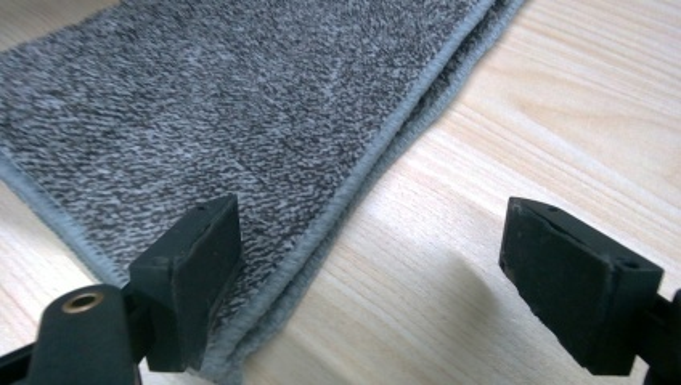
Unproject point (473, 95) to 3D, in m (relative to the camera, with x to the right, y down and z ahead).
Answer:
(0.056, -0.041, 0.146)

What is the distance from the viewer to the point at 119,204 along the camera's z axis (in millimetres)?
98

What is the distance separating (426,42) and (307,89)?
6.0cm

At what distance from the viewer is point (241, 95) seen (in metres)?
0.12

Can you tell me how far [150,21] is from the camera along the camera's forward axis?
5.67 inches

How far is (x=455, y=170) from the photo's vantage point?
0.417 ft

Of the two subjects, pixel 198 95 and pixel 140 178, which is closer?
pixel 140 178

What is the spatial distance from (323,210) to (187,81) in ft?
0.24

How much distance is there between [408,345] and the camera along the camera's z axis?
0.323 ft

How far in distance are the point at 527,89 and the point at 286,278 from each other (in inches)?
5.11

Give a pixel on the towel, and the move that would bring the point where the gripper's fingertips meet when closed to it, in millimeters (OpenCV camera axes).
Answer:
[241,113], offset (-42, -36, 6)

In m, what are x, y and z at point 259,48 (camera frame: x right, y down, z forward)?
(-0.032, -0.057, 0.138)

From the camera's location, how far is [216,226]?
0.08 m

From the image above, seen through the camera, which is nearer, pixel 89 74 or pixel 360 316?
pixel 360 316

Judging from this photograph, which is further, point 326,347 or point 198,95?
point 198,95

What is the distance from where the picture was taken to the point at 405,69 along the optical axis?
14.2 cm

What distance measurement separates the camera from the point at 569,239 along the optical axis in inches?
2.70

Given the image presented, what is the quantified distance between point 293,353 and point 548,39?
0.584 ft
